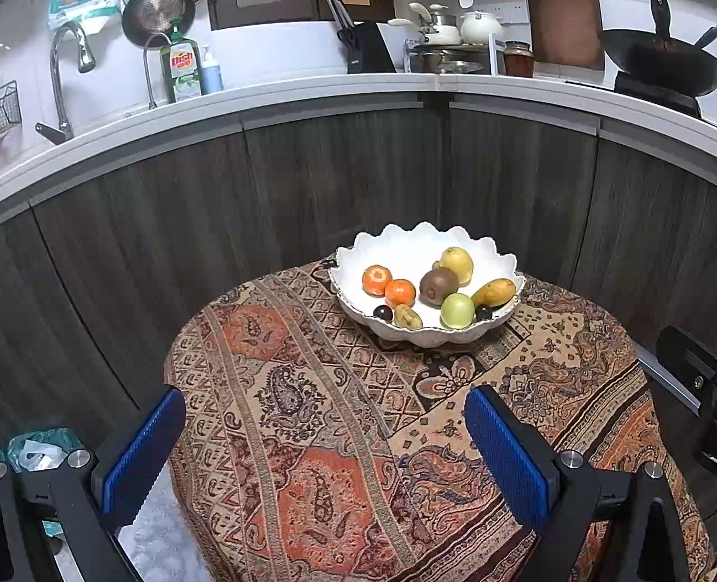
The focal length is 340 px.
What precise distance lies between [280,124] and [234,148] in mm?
92

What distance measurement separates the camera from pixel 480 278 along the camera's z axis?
534mm

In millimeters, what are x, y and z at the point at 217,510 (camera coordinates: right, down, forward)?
(-127, 208, 251)

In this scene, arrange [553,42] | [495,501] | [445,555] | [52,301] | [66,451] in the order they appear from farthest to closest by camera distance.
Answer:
[553,42] > [66,451] > [52,301] > [495,501] > [445,555]

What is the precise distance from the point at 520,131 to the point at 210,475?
2.320 feet

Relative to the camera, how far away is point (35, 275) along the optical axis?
0.394m

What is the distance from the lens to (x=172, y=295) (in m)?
0.572

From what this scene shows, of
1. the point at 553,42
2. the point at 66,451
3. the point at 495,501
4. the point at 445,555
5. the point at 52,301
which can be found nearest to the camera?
the point at 445,555

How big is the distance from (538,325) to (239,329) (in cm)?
44.7

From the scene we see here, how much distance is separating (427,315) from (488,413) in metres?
0.396

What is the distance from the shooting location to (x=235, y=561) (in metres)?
0.208

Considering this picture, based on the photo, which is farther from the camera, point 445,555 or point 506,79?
point 506,79

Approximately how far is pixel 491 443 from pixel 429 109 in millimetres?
753

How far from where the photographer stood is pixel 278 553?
0.735 ft

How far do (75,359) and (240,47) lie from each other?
1.006 m

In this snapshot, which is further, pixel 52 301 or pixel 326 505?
pixel 52 301

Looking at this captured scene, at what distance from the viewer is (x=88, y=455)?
0.057 m

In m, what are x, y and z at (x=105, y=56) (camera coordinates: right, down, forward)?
(-0.718, -0.700, 0.602)

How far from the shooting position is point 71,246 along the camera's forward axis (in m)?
0.422

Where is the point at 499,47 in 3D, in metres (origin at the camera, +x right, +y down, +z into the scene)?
(0.477, -0.773, 0.817)

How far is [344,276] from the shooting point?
0.507 m

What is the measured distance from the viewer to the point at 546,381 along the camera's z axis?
1.214 ft

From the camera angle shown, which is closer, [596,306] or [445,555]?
[445,555]
